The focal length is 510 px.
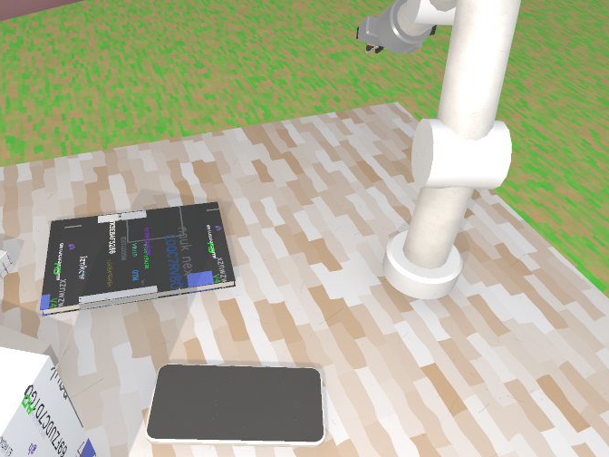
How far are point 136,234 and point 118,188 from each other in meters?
0.112

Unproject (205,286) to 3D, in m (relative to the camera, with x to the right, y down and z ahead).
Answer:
(-0.111, 0.064, 0.563)

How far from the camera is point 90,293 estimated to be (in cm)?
53.8

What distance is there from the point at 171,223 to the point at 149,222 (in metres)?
0.027

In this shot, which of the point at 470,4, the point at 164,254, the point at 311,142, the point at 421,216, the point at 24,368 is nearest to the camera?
the point at 24,368

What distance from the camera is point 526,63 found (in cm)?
263.2

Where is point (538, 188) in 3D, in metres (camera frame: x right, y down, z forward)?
(0.836, -0.144, 1.843)

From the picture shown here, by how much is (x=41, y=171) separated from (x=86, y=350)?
1.060ft

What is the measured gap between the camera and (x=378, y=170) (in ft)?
2.497

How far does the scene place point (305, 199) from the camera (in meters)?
0.699

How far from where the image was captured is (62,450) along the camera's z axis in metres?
0.309

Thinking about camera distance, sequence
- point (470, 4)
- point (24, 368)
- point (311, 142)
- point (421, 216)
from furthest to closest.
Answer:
point (311, 142) > point (421, 216) > point (470, 4) > point (24, 368)

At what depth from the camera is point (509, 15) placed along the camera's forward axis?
1.385 ft

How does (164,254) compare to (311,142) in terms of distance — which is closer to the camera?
(164,254)

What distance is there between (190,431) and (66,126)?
1.782 metres

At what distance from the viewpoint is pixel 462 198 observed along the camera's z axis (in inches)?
19.81

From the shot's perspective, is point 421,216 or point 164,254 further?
point 164,254

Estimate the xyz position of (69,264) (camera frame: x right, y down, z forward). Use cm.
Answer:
(-26.7, 4.1, 56.6)

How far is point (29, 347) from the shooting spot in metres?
0.462

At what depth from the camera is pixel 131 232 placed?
611mm

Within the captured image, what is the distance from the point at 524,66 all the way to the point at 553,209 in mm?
1158

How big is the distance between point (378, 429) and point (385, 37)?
0.563m
